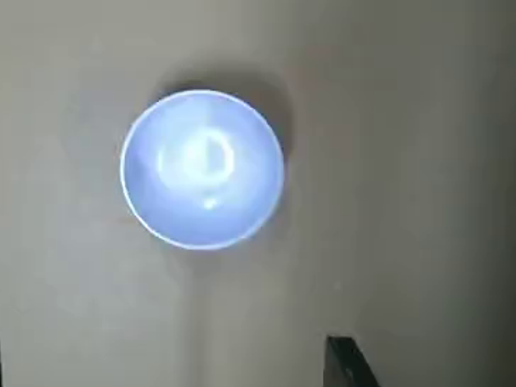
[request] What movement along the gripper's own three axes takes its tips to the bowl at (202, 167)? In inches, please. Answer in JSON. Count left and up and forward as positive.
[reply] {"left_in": -0.3, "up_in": 0.2, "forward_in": 14.1}
